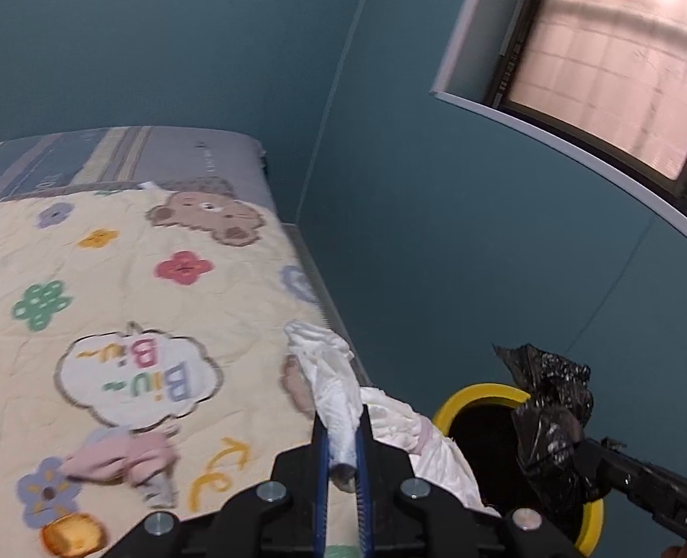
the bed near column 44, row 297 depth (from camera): 14.8 in
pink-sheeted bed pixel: no pink-sheeted bed in view
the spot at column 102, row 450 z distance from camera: 9.5 in
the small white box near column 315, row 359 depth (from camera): not found
